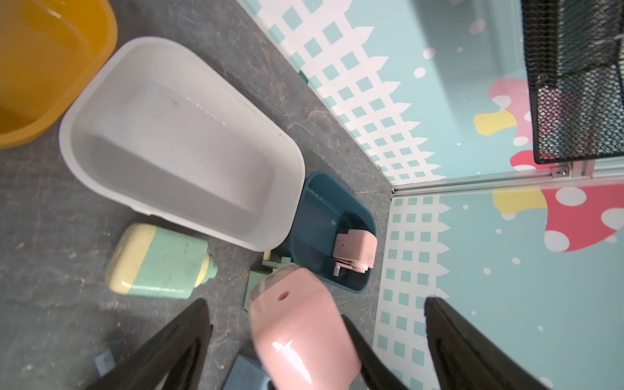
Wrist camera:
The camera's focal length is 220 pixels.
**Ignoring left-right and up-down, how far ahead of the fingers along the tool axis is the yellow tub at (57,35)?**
18.6 cm or so.

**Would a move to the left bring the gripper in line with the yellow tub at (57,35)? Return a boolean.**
True

